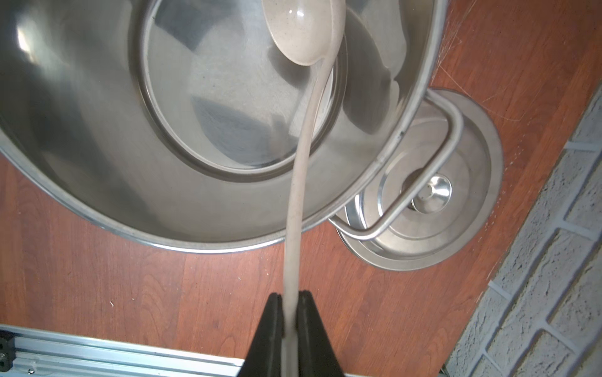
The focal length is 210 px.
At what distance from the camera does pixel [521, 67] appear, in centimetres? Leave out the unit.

28.7

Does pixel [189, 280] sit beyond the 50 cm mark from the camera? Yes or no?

No

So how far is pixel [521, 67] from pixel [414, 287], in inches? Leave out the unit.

13.6

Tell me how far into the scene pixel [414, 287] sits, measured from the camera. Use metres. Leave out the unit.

0.376

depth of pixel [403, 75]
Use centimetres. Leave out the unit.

13.4

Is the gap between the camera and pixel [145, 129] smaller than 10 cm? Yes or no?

No

